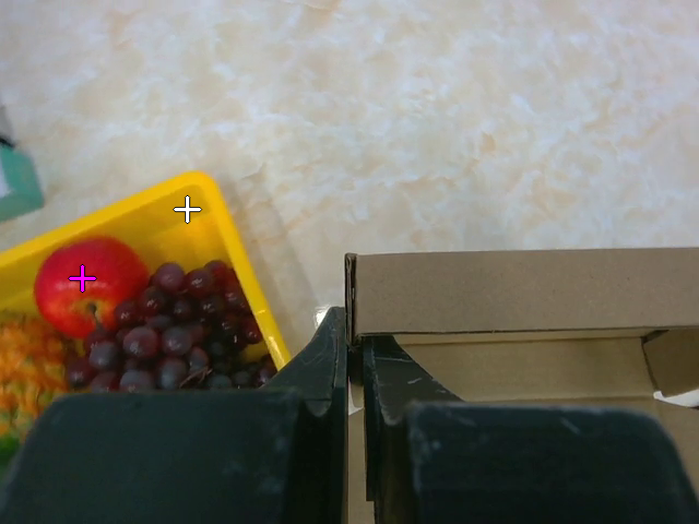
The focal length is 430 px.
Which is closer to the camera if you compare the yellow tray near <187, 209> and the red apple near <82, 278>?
The red apple.
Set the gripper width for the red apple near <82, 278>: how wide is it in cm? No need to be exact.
8 centimetres.
